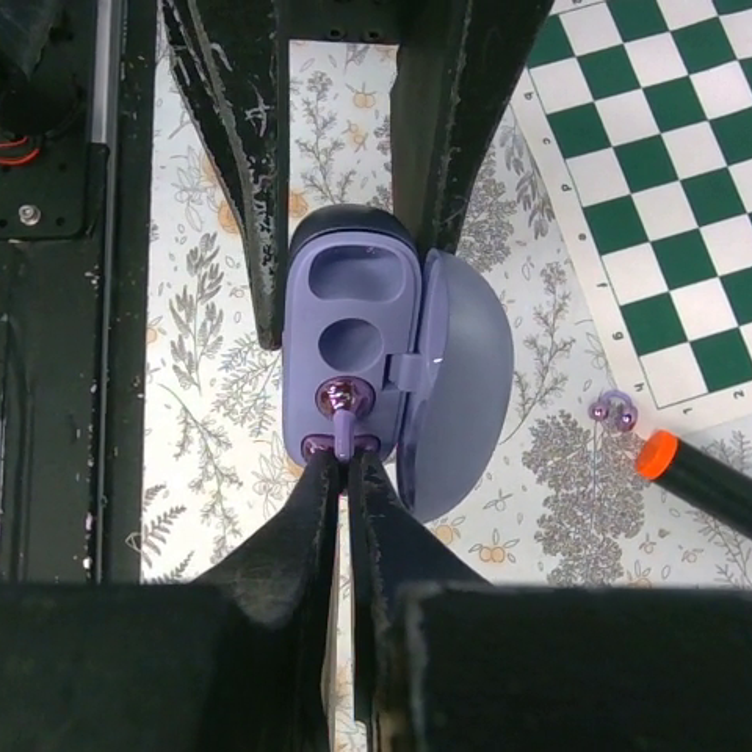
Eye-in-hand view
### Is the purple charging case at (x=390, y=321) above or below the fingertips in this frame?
The purple charging case at (x=390, y=321) appears above the fingertips in the frame.

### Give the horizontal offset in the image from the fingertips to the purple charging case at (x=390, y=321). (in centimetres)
About 0.9 centimeters to the right.

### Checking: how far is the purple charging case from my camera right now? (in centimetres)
Close to 13.7 centimeters.

